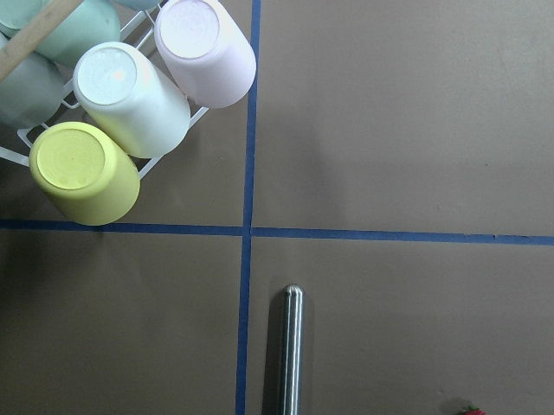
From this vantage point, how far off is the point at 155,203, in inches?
17.0
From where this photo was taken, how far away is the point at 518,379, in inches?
16.3
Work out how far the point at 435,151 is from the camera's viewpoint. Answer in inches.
17.3
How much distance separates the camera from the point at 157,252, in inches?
16.7
